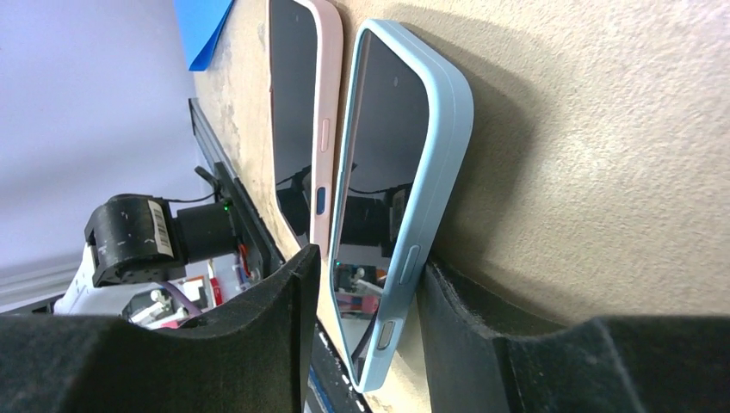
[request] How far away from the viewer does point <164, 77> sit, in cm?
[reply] Somewhere near 56.4 cm.
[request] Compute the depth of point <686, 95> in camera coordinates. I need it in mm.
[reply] 69 mm.
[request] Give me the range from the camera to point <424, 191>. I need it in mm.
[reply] I'd estimate 107 mm.
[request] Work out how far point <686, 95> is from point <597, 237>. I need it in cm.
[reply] roughly 3.4 cm
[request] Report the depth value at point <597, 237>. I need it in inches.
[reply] Looks like 3.5 in.
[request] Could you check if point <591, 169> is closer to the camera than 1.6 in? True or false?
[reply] False.
